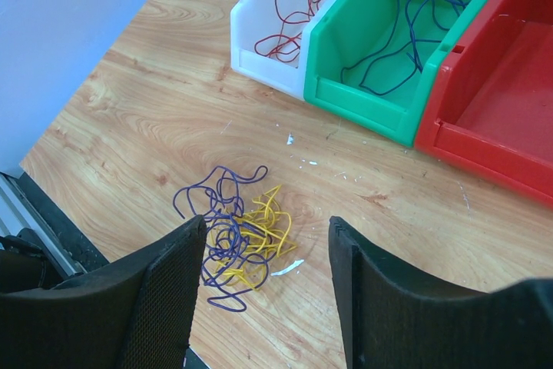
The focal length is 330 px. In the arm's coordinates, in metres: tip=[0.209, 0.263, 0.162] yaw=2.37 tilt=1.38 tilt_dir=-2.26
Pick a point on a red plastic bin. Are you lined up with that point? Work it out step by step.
Red plastic bin: at (515, 123)
Going straight down, the gripper lands at: (346, 287)
Offset right in the picture: about 0.154 m
Offset up in the picture: about 0.117 m
Picture right, in the arm's axes = (cos(yaw), sin(yaw)) = (cos(2.37), sin(2.37)) = (-0.717, 0.697)
Picture up, in the arm's axes = (-sin(yaw), cos(yaw)) = (-0.697, -0.717)
Move = offset right * picture right + offset up * picture up = 0.154 * (-0.717, 0.697) + 0.117 * (-0.697, -0.717) = (-0.192, 0.023) m
Target = tip + move = (0.209, 0.263) + (-0.192, 0.023) = (0.017, 0.286) m
Length of the move = sqrt((-0.192)^2 + 0.023^2) = 0.193 m
Lined up (within 0.02 m)? 0.193 >= 0.02, so no
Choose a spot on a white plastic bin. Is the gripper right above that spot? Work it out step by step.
White plastic bin: at (256, 23)
Going straight down, the gripper lands at: (346, 287)
Offset right in the picture: about -0.065 m
Offset up in the picture: about 0.290 m
Picture right, in the arm's axes = (cos(yaw), sin(yaw)) = (cos(2.37), sin(2.37)) = (-0.717, 0.697)
Picture up, in the arm's axes = (-sin(yaw), cos(yaw)) = (-0.697, -0.717)
Move = offset right * picture right + offset up * picture up = -0.065 * (-0.717, 0.697) + 0.290 * (-0.697, -0.717) = (-0.156, -0.253) m
Target = tip + move = (0.209, 0.263) + (-0.156, -0.253) = (0.053, 0.010) m
Length of the move = sqrt((-0.156)^2 + (-0.253)^2) = 0.297 m
Lined up (within 0.02 m)? 0.297 >= 0.02, so no
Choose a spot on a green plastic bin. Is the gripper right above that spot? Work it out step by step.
Green plastic bin: at (352, 31)
Going straight down, the gripper lands at: (346, 287)
Offset right in the picture: about 0.041 m
Offset up in the picture: about 0.232 m
Picture right, in the arm's axes = (cos(yaw), sin(yaw)) = (cos(2.37), sin(2.37)) = (-0.717, 0.697)
Picture up, in the arm's axes = (-sin(yaw), cos(yaw)) = (-0.697, -0.717)
Move = offset right * picture right + offset up * picture up = 0.041 * (-0.717, 0.697) + 0.232 * (-0.697, -0.717) = (-0.191, -0.138) m
Target = tip + move = (0.209, 0.263) + (-0.191, -0.138) = (0.018, 0.125) m
Length of the move = sqrt((-0.191)^2 + (-0.138)^2) = 0.236 m
Lined up (within 0.02 m)? 0.236 >= 0.02, so no
